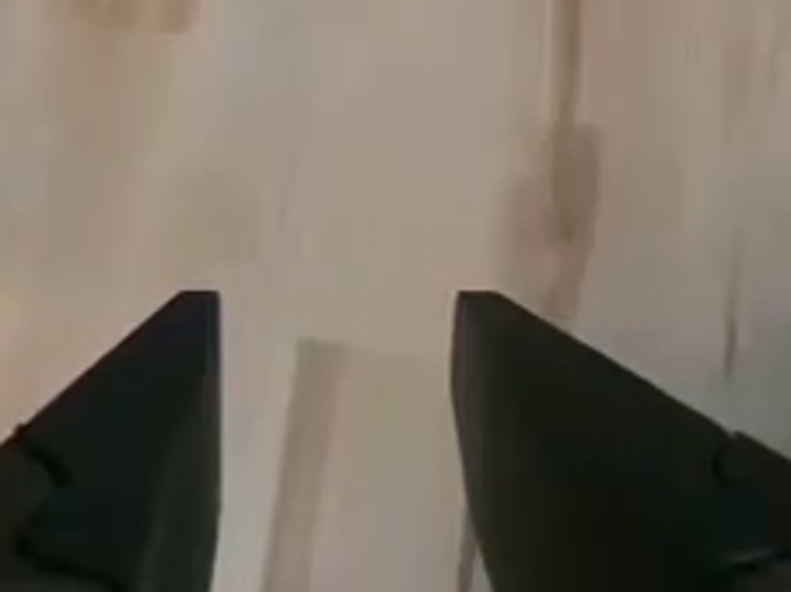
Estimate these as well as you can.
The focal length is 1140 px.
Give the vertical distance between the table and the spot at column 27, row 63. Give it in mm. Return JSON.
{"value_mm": 0}
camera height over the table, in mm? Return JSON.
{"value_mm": 278}
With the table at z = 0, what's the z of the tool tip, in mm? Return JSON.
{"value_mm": 169}
